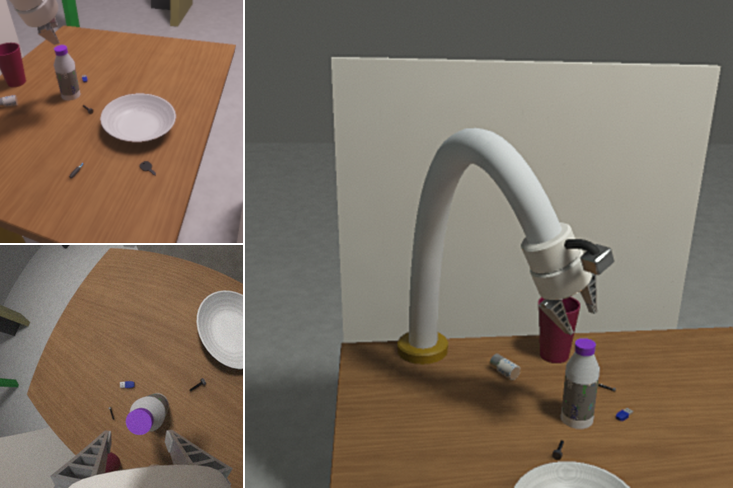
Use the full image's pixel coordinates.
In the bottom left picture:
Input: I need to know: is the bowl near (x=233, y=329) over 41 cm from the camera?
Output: No
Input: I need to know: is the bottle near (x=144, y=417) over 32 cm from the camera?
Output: No
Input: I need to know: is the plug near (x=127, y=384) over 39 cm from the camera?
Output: No
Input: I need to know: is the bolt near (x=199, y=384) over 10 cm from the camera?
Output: Yes
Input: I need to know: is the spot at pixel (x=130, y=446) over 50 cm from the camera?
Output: No
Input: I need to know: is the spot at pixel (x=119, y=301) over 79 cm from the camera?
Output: No
